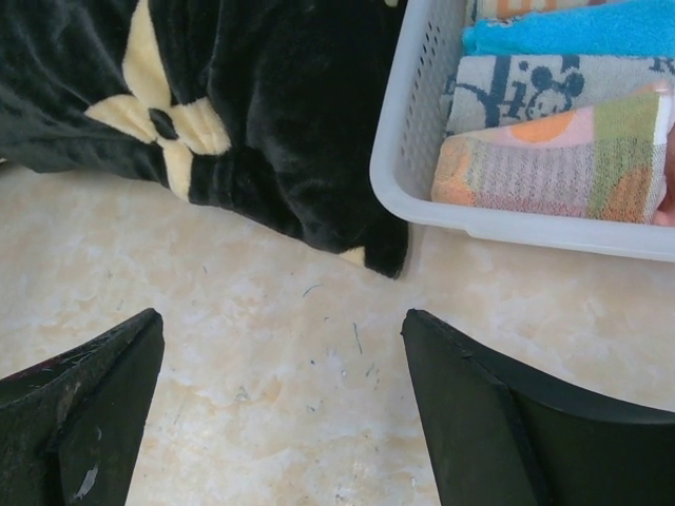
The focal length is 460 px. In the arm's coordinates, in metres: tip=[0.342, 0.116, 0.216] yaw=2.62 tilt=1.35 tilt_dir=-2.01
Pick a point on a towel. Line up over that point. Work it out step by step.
Towel: pixel (622, 28)
Where the gripper would land: (379, 407)
Error right in the image ≈ 0.190 m
Error up in the image ≈ 0.219 m
Image right, in the arm's axes = (cos(yaw), sin(yaw)) = (cos(2.62), sin(2.62)) = (-0.867, 0.498)
Image up, in the arm's axes = (-sin(yaw), cos(yaw)) = (-0.498, -0.867)
Move = error right * image right + error up * image up = 0.190 * (-0.867, 0.498) + 0.219 * (-0.498, -0.867) = (-0.274, -0.095) m
Goal = tip + move = (0.342, 0.116) + (-0.274, -0.095) = (0.068, 0.021) m
Length of the move = sqrt((-0.274)^2 + (-0.095)^2) = 0.290 m
Already lined up (within 0.02 m)? 0.290 >= 0.02, so no
